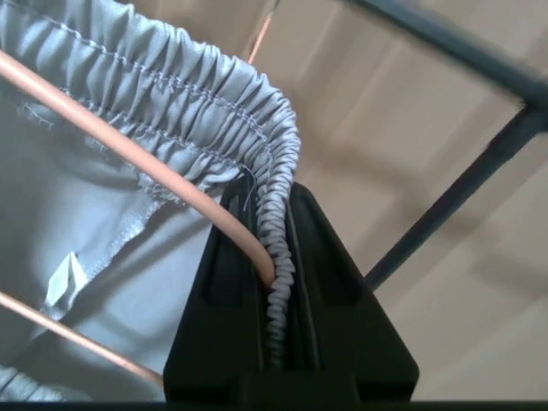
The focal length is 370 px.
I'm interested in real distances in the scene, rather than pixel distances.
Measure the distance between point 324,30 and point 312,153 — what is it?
18.7 centimetres

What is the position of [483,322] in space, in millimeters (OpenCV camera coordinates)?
(406, 228, 759)

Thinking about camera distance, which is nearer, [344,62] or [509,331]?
[344,62]

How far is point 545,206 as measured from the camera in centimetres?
60.1

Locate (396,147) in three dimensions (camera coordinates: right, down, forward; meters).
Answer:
(0.184, -0.087, 0.580)

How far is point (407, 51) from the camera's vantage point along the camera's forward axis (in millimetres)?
508

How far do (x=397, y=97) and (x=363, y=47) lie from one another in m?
0.086

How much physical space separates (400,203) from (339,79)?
22.9 cm

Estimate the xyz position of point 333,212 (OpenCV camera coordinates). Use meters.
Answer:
(0.104, 0.013, 0.667)

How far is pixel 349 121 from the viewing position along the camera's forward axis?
57.2cm

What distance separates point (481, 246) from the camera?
25.99 inches

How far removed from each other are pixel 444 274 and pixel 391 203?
19.0cm

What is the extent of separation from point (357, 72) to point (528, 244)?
40.7 centimetres

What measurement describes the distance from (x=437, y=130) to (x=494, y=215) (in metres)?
0.182

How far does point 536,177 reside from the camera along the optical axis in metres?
0.575

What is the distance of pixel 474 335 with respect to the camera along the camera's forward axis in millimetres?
782

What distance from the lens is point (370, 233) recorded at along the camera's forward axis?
674 millimetres

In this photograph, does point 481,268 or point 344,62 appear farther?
point 481,268

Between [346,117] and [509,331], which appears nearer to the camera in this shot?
[346,117]

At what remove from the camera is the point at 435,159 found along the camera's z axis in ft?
1.898

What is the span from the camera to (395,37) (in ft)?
1.645
